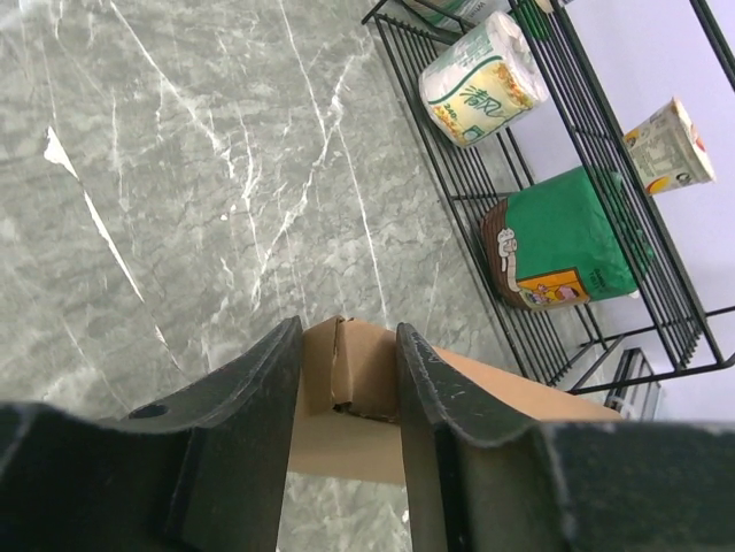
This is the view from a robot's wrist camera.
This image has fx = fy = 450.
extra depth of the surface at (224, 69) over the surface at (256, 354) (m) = 0.21
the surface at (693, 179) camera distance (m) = 0.41
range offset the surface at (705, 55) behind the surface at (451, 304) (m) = 0.14
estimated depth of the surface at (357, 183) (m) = 0.38
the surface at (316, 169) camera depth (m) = 0.35
